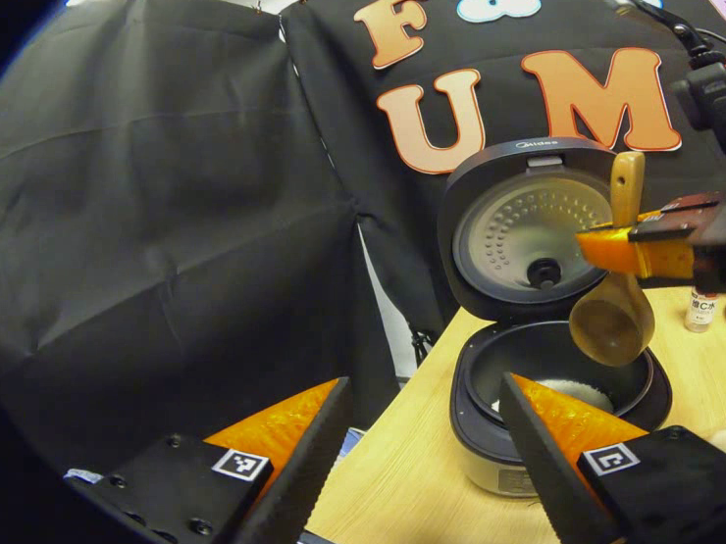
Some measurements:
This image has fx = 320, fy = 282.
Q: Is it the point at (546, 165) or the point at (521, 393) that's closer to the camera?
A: the point at (521, 393)
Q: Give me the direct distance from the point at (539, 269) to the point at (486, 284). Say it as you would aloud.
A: seven centimetres
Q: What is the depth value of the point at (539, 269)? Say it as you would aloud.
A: thirty-three centimetres
